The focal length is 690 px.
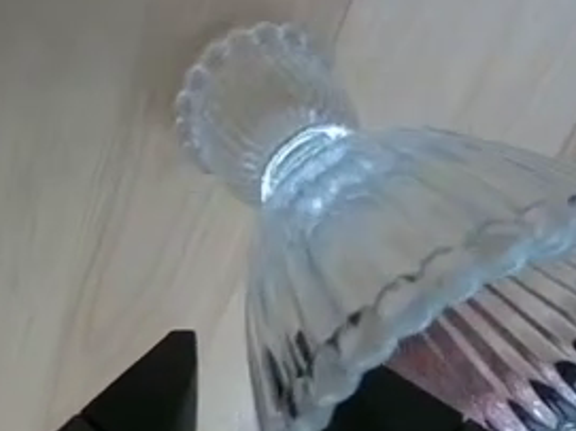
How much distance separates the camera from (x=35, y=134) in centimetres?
14.1

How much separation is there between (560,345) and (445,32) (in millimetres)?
89

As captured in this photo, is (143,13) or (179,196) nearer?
(143,13)

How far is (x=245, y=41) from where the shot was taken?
6.02 inches

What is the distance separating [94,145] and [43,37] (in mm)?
27

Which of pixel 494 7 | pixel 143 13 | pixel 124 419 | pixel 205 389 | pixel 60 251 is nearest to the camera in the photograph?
pixel 124 419

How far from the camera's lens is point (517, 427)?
124 mm

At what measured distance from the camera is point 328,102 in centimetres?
16.5

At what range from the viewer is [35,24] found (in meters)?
0.13

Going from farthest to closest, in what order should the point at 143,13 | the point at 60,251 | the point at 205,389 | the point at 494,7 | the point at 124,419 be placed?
the point at 205,389
the point at 494,7
the point at 60,251
the point at 143,13
the point at 124,419

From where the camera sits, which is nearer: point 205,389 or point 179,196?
point 179,196

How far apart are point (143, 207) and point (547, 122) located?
0.13 m

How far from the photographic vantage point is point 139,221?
0.546ft

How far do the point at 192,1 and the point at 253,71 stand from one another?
2.1 centimetres

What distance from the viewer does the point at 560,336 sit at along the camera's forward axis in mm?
124

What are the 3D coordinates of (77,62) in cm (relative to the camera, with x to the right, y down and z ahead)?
(-4.3, -3.1, 13.7)

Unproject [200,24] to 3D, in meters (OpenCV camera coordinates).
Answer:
(-0.019, -0.041, 0.146)

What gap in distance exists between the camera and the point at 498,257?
7.6 centimetres

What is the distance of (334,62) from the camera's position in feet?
0.55

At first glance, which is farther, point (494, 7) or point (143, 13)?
point (494, 7)

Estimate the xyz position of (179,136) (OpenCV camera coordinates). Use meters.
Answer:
(-0.026, -0.018, 0.159)

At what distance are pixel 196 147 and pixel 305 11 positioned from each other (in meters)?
0.04

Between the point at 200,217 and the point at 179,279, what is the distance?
2.0 centimetres
